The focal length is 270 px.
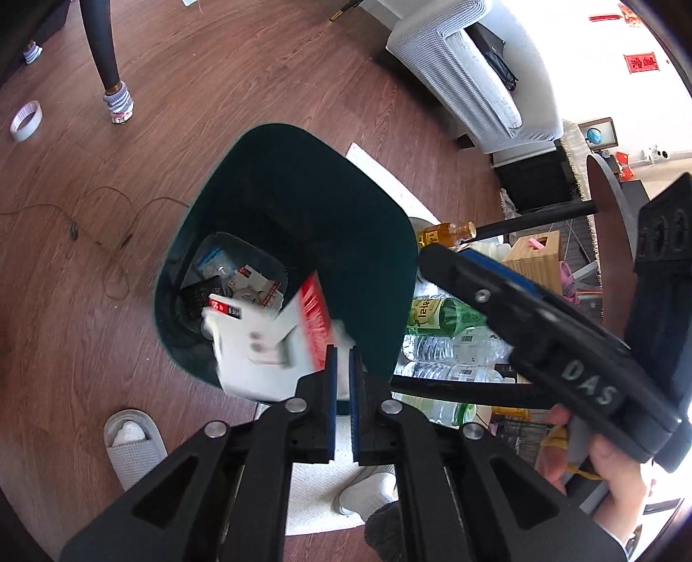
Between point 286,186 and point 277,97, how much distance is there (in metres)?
0.415

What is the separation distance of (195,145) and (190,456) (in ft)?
1.724

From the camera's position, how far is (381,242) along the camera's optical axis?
315 millimetres

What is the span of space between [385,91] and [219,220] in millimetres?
796

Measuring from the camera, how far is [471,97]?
730mm

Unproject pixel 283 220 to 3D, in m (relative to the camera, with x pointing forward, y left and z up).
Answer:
(0.365, 0.087, 0.095)

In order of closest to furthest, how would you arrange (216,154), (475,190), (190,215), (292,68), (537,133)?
1. (190,215)
2. (216,154)
3. (292,68)
4. (537,133)
5. (475,190)

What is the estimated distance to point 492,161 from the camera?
1.387 m

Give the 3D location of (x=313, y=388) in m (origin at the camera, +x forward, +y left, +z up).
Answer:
(0.093, 0.011, -0.038)

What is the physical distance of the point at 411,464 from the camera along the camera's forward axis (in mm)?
54

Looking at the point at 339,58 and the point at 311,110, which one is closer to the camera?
the point at 311,110

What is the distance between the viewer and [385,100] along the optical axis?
29.92 inches

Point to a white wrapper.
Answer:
(260,346)

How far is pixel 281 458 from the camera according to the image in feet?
0.179

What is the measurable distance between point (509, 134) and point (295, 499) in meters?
1.417

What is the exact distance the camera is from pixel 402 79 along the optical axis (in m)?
0.865

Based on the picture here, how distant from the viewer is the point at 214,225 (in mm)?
398
